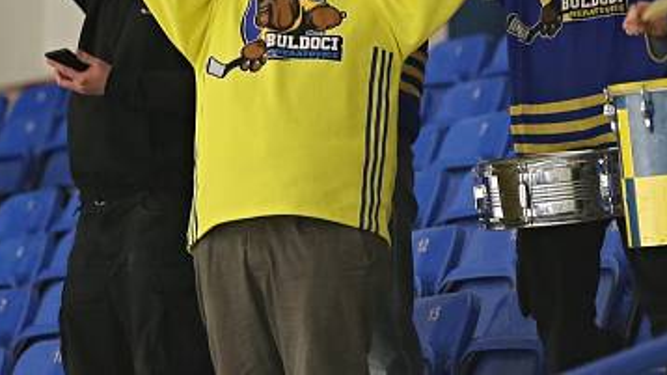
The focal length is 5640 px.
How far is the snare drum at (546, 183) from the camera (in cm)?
1277.3
